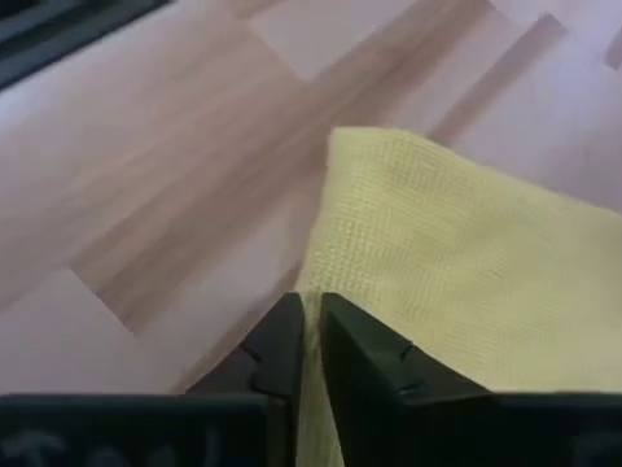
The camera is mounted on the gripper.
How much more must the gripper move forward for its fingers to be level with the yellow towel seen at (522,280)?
I'd say 2.6 centimeters.
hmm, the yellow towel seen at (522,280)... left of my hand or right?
Hmm, right.
